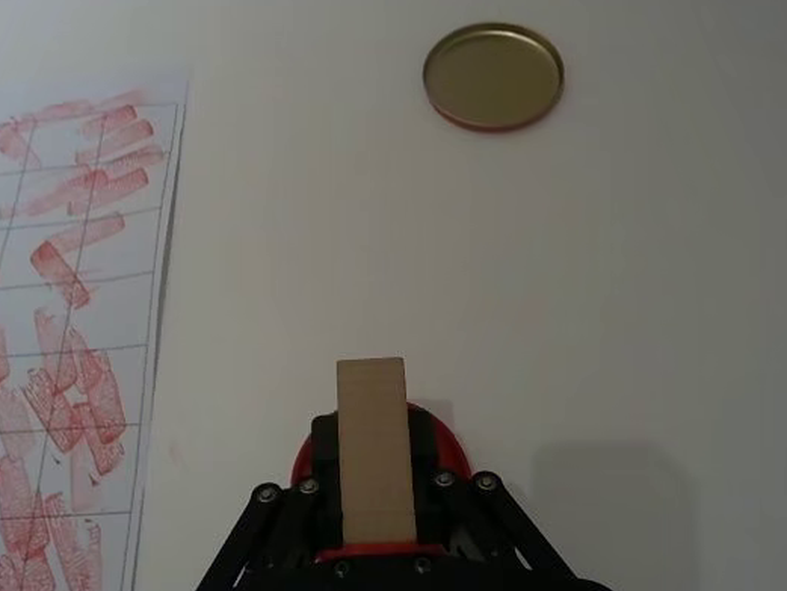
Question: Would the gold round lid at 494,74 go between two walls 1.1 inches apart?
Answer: no

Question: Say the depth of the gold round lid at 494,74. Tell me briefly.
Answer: 11.2 inches.

